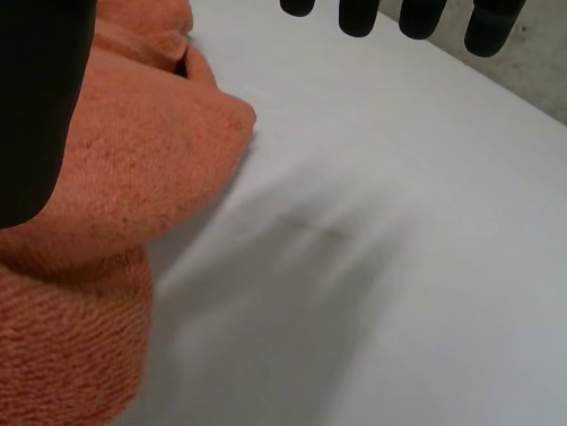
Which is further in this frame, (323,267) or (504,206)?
(504,206)

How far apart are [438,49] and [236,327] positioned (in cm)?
58.2

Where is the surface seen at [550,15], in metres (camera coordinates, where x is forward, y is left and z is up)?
(0.568, -0.350, 0.259)

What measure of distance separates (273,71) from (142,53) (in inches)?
5.57

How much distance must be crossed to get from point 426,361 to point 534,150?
1.181 ft

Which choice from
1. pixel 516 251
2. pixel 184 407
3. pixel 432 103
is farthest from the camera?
pixel 432 103

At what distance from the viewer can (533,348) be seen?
26.0cm

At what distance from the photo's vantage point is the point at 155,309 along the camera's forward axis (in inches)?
7.46

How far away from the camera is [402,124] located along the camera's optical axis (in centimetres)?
40.8

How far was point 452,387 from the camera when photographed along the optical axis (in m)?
0.22

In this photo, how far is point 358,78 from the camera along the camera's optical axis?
446 mm

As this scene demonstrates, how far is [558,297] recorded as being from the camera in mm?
304

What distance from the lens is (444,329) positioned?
246 mm

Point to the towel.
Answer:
(69,295)

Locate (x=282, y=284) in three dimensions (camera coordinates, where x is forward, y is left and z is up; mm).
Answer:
(225, 0, -35)

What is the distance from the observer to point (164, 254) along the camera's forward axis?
0.687 ft

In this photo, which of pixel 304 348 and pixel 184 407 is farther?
pixel 304 348
